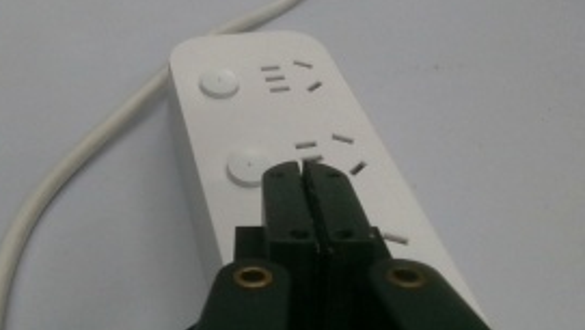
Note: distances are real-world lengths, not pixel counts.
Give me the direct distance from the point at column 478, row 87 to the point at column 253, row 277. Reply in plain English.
~21.6 centimetres

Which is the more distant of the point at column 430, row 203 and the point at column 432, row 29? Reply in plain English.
The point at column 432, row 29, I'd say.

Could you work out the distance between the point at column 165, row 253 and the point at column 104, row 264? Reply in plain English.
Around 2.1 centimetres, point to point.

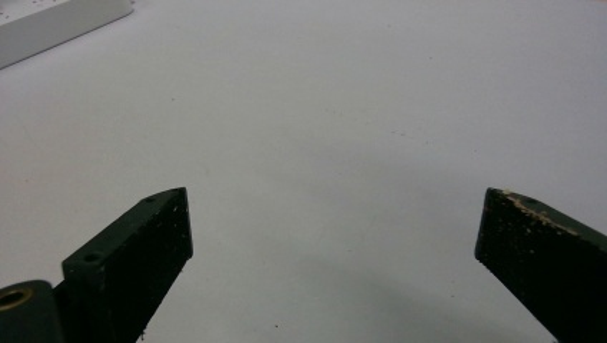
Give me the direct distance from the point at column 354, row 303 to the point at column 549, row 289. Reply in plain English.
~7.1 centimetres

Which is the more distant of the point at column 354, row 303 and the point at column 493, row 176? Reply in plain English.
The point at column 493, row 176, I'd say.

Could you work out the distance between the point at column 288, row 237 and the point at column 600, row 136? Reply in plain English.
Around 18.0 centimetres, point to point.

